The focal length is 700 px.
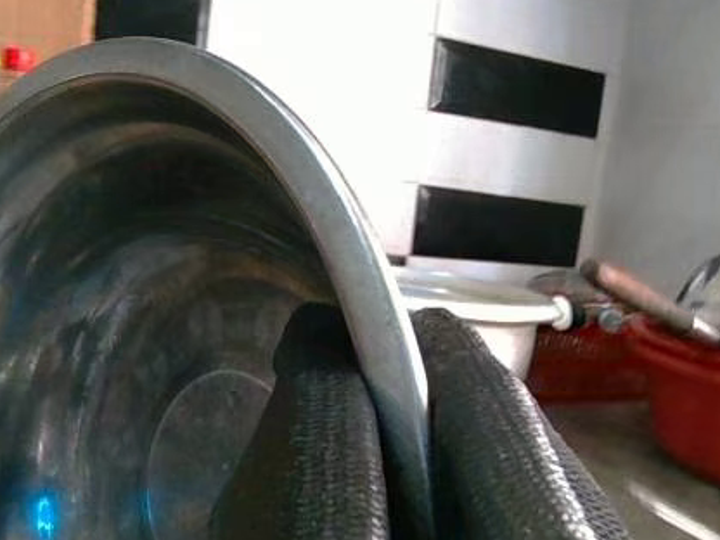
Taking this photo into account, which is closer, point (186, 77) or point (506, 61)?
point (186, 77)

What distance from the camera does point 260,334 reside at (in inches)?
5.64

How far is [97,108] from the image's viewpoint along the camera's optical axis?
125 millimetres

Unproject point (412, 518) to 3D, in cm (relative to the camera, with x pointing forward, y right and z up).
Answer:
(6.7, 0.5, -2.3)

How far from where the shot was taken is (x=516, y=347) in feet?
1.762

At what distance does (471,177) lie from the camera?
0.987 metres

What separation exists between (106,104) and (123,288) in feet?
0.157

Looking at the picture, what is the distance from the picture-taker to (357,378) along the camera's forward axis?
0.071 metres

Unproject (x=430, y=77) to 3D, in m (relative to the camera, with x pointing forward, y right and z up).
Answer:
(0.939, 0.092, 0.256)

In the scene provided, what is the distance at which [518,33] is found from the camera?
3.214 feet

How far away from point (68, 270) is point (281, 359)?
9.8 centimetres

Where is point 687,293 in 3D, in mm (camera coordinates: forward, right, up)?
(625, 283, -20)

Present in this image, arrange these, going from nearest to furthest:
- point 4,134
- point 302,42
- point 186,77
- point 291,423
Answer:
1. point 291,423
2. point 186,77
3. point 4,134
4. point 302,42

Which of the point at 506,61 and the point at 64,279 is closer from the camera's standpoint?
the point at 64,279

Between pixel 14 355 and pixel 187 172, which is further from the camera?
pixel 14 355

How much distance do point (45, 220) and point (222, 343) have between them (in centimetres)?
4.7

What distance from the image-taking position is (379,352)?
0.072 m

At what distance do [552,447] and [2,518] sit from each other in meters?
0.145

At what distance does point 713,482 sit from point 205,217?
56.3 cm

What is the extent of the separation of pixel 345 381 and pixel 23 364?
0.395ft

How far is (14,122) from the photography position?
0.129 meters

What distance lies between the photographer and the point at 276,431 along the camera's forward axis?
2.53 inches

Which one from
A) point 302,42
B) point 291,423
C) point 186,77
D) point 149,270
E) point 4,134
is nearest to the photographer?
point 291,423
